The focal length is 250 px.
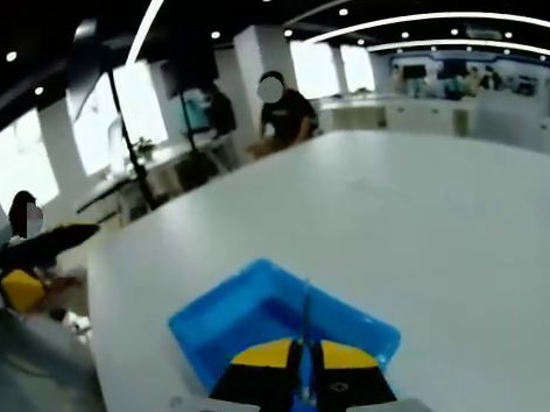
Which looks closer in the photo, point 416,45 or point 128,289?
point 128,289

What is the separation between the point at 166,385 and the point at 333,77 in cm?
590.0

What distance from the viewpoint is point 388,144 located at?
0.765 m

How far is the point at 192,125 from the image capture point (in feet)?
5.591

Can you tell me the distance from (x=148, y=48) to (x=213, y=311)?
4.255 meters

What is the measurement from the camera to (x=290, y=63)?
11.733ft

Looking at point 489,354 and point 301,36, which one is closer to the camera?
point 489,354

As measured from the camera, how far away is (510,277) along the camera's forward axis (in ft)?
0.581

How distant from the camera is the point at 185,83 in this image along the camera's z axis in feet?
5.036

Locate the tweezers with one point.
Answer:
(307,331)

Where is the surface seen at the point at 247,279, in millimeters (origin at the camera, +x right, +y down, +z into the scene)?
(-30, 77, 248)

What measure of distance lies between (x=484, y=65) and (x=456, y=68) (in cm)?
61.5

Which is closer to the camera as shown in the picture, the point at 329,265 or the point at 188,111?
the point at 329,265

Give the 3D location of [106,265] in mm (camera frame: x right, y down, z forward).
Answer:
(-382, 125, 448)

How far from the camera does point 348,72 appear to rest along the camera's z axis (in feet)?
16.906

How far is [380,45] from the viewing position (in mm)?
4656

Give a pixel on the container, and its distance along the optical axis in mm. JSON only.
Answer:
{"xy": [259, 314], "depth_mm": 249}

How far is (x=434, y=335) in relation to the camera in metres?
0.167

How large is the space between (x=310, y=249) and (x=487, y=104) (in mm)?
1437
